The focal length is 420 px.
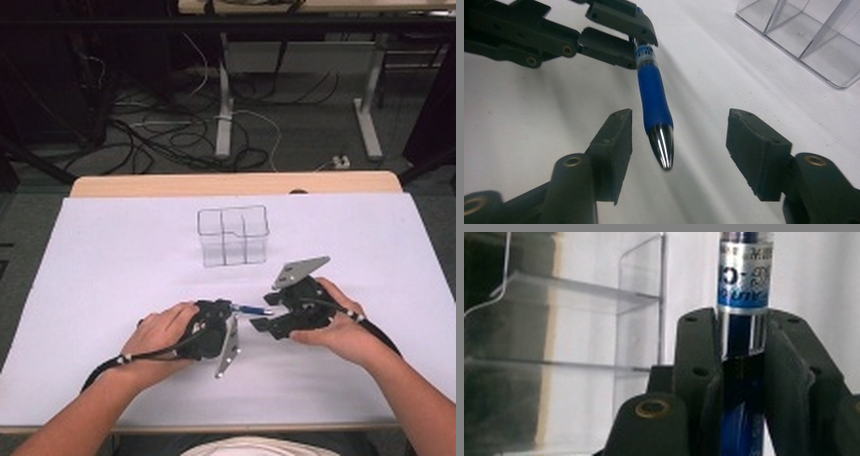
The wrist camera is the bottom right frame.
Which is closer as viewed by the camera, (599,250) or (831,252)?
(831,252)

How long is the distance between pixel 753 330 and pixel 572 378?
141 mm

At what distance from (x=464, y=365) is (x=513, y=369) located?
0.020 m

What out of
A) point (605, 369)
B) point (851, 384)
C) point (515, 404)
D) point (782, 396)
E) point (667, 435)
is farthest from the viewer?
point (605, 369)

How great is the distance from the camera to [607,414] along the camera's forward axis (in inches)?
8.77

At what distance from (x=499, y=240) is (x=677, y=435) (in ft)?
0.722

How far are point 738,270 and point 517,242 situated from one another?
0.147m

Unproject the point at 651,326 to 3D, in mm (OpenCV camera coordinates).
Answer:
(-5, -10, 244)

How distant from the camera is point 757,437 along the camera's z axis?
0.096m

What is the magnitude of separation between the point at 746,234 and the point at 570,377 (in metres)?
0.146

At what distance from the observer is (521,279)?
0.204 metres

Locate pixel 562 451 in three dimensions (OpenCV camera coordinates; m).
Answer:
(-0.047, 0.051, 0.209)

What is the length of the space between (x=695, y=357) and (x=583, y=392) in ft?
0.462

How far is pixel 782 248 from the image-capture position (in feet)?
0.566

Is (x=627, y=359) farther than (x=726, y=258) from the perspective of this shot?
Yes

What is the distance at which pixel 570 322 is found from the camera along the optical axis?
0.707 feet

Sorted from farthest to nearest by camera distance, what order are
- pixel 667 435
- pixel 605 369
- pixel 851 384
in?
pixel 605 369
pixel 851 384
pixel 667 435

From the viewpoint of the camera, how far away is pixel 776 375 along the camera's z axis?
8.8 cm

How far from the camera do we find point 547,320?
0.209m

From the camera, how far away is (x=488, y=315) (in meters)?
0.195

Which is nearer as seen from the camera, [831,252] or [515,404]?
[831,252]

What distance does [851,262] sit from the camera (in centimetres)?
14.3

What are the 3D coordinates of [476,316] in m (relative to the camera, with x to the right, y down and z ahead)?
(-0.079, -0.012, 0.192)
